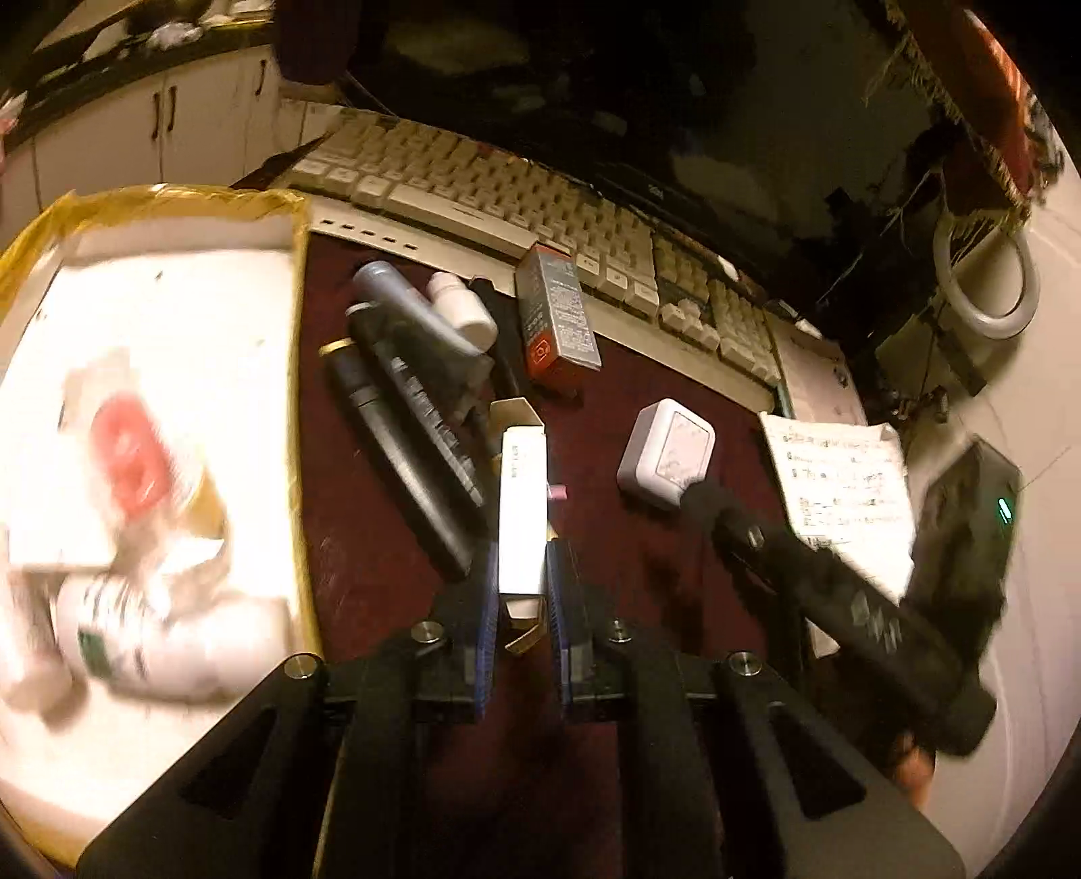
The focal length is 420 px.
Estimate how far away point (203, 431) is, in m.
0.13
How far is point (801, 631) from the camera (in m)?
0.20
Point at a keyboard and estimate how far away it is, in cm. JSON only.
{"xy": [486, 197], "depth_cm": 25.5}
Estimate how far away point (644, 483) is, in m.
0.18
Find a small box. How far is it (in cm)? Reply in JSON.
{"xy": [561, 346], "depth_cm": 20.1}
